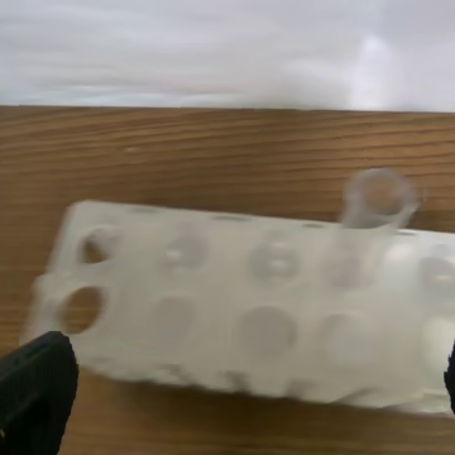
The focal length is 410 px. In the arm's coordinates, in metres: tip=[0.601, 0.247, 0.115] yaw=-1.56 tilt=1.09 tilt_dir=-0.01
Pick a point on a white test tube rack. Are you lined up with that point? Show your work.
White test tube rack: at (300, 310)
Where the gripper would land if it went straight down: (267, 378)
Gap right in the picture: about 0.010 m
Gap up in the picture: about 0.022 m
Picture right, in the arm's axes = (cos(yaw), sin(yaw)) = (cos(-1.56), sin(-1.56)) = (0.011, -1.000)
Picture up, in the arm's axes = (-sin(yaw), cos(yaw)) = (1.000, 0.011)
Move = gap right * picture right + gap up * picture up = 0.010 * (0.011, -1.000) + 0.022 * (1.000, 0.011) = (0.022, -0.010) m
Target = tip + move = (0.601, 0.247) + (0.022, -0.010) = (0.623, 0.237) m
Length of the move = sqrt(0.022^2 + (-0.010)^2) = 0.024 m
Lined up (within 0.02 m)? 0.024 >= 0.02, so no
